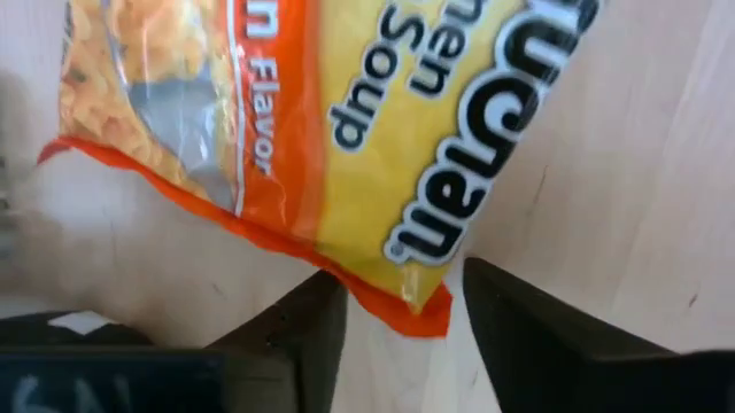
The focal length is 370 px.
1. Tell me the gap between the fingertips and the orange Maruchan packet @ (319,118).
2.2 in
